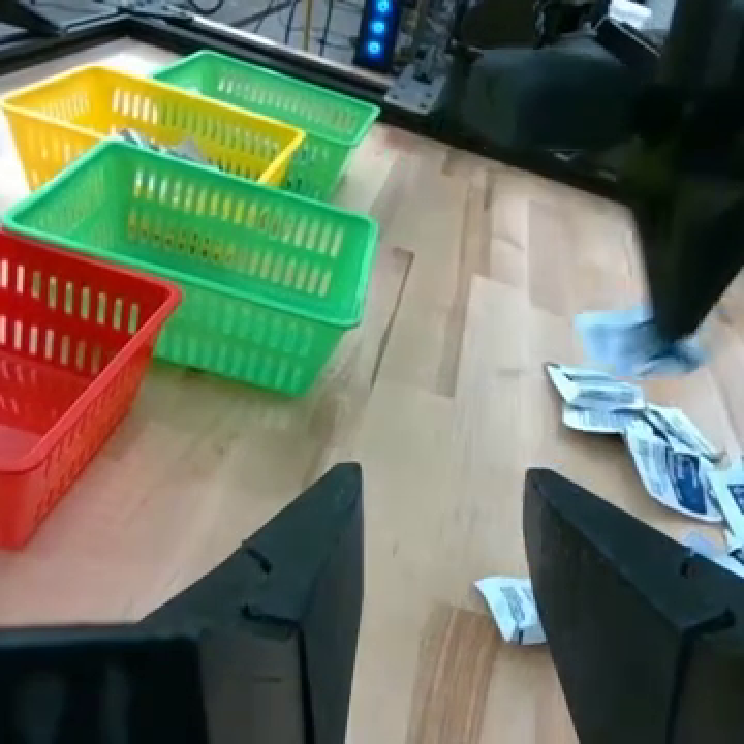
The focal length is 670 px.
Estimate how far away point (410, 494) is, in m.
0.307
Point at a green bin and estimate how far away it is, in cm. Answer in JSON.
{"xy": [267, 255], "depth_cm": 39.2}
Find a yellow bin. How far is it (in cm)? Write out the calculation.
Pixel: (91, 102)
Edge pixels: (11, 127), (282, 123)
Span in the image = √((282 - 11)² + (127 - 123)²) = 271 px
Actual span ≈ 17.0 cm
Depth = focal length × actual span / span in the image = 670 × 17.0 / 271 = 42.0 cm
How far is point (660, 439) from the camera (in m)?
0.373
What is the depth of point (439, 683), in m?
0.239
